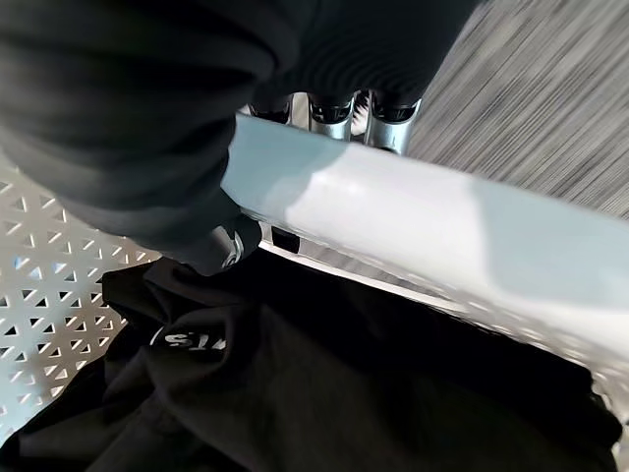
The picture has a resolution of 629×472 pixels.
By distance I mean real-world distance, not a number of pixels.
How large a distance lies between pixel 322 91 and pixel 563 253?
74mm

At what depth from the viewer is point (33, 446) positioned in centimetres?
17.9

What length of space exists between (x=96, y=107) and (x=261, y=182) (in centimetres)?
4.7

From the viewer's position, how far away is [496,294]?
8.0 centimetres

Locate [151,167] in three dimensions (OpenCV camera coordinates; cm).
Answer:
(-2.5, -1.4, 5.2)

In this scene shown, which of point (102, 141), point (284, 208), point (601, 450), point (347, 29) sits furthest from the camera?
point (601, 450)

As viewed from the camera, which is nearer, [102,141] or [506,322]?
[102,141]

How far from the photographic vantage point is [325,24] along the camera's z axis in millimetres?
63

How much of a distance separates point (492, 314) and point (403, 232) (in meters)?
0.040

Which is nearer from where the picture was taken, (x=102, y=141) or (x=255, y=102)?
(x=102, y=141)

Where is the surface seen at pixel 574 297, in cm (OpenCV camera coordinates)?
(6.6, 1.1, 7.4)

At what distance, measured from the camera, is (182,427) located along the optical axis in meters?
0.139

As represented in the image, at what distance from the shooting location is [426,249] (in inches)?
3.20

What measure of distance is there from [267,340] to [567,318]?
0.377ft

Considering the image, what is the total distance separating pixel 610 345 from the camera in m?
0.077

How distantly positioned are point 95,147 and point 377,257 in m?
0.073

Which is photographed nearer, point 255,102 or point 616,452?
point 255,102

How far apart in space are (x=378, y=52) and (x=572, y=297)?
74 millimetres

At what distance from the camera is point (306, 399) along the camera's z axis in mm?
133

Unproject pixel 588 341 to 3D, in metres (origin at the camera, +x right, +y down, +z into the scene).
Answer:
(0.075, 0.024, 0.080)

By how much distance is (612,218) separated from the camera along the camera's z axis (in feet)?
0.247

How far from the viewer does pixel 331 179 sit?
82 millimetres

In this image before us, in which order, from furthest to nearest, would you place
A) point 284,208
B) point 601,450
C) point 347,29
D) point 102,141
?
point 601,450
point 284,208
point 347,29
point 102,141
